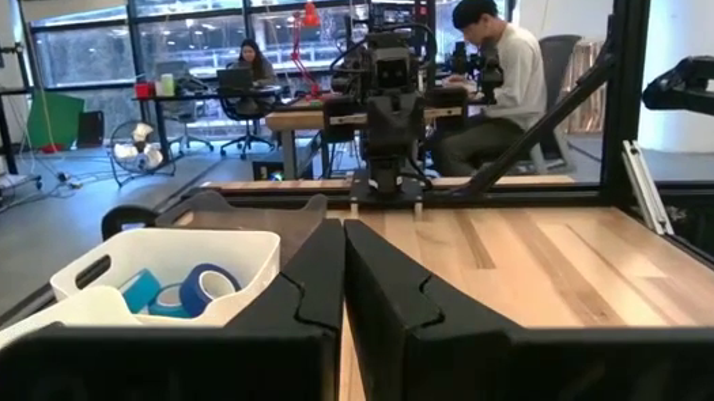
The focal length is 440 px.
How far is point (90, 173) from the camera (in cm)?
440.4
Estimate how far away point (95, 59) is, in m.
4.821
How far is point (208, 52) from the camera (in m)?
4.543
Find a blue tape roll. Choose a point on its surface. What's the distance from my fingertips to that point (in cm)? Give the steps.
Where the fingertips would meet: pixel (344, 237), depth ≈ 11.0 cm
Blue tape roll: pixel (208, 284), depth ≈ 45.3 cm
Forward = object depth - fingertip depth = 45.3 - 11.0 = 34.3 cm
Right of the fingertips ≈ -10.8 cm
Down from the fingertips ≈ 10.8 cm
Distance = sqrt(forward^2 + right^2 + down^2) = sqrt(34.3^2 + (-10.8)^2 + 10.8^2) = 37.5 cm
